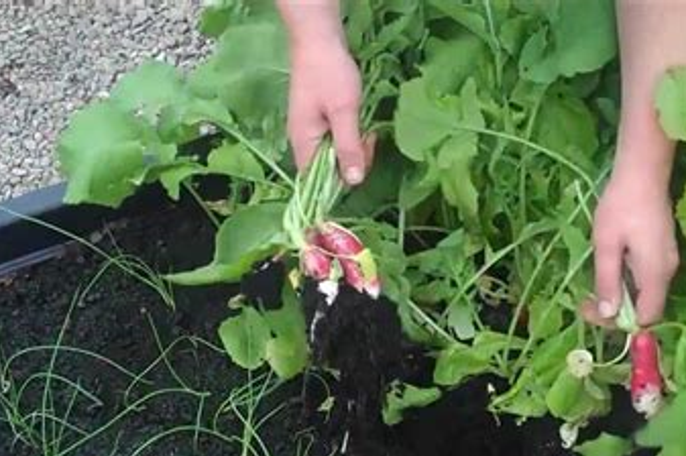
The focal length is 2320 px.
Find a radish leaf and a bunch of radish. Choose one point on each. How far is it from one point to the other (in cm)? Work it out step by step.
Radish leaf: pixel (239, 245), depth: about 191.4 cm
Bunch of radish: pixel (324, 233), depth: about 183.3 cm
Gap across the image: about 7.2 cm
Depth gap = 191.4 - 183.3 = 8.1 cm
Total distance = sqrt(gap across the image^2 + depth gap^2) = sqrt(7.2^2 + 8.1^2) = 10.8 cm
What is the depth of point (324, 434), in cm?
214.7
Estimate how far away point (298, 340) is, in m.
1.967
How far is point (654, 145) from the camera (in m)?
1.780
